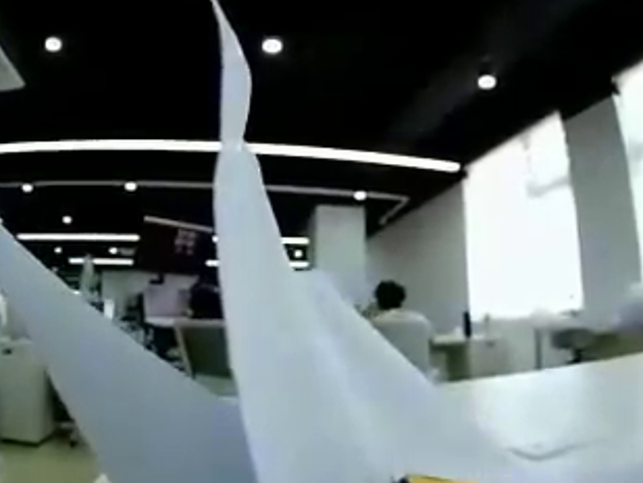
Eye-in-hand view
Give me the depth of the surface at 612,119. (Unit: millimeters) 2735 mm.
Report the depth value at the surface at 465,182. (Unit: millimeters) 4982 mm.
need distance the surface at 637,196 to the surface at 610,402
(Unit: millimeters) 2668 mm.
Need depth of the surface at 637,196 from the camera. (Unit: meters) 2.509 m.
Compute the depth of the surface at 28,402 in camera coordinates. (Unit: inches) 101.0 in.
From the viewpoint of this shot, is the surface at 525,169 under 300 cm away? No.
